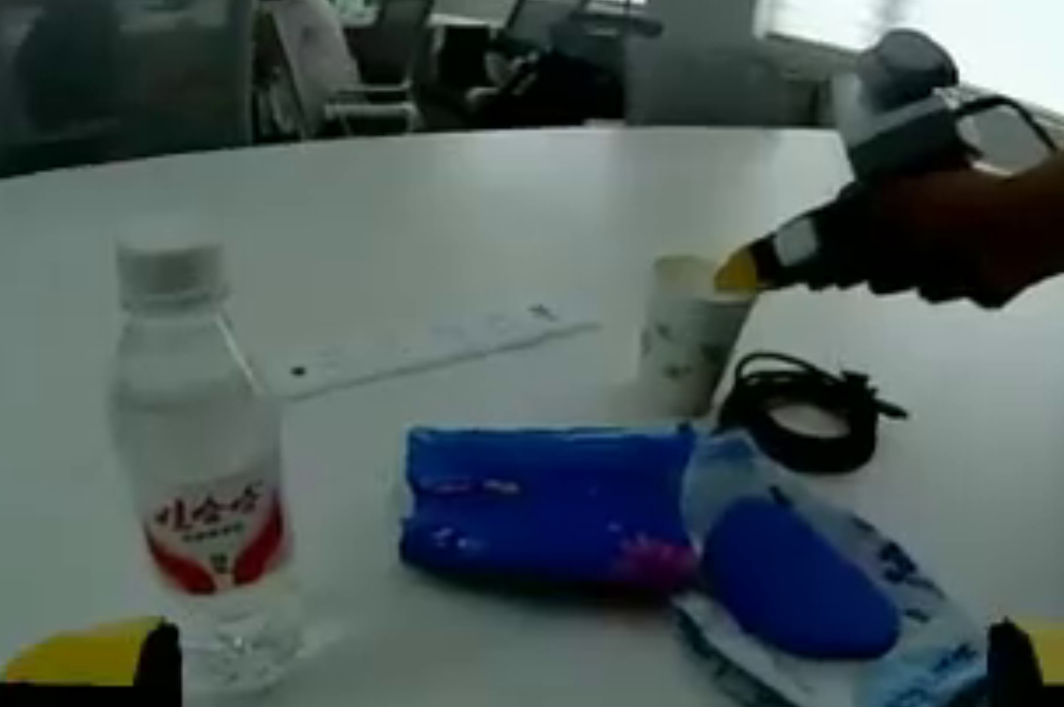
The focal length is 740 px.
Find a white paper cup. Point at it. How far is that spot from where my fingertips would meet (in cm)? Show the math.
Where the fingertips would meet: pixel (619, 556), depth ≈ 12.4 cm
White paper cup: pixel (694, 323), depth ≈ 43.7 cm
Forward = object depth − fingertip depth = 43.7 − 12.4 = 31.3 cm
Right of the fingertips ≈ 3.9 cm
Down from the fingertips ≈ -1.9 cm
Straight-line distance = √(forward² + right² + down²) = √(31.3² + 3.9² + (-1.9)²) = 31.6 cm
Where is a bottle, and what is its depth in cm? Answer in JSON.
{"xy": [187, 404], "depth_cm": 18.5}
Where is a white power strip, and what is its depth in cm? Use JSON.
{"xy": [376, 358], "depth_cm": 45.1}
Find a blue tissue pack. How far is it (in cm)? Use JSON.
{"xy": [568, 509], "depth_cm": 32.2}
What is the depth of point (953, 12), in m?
2.167
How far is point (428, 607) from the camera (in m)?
0.285
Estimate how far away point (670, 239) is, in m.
0.680
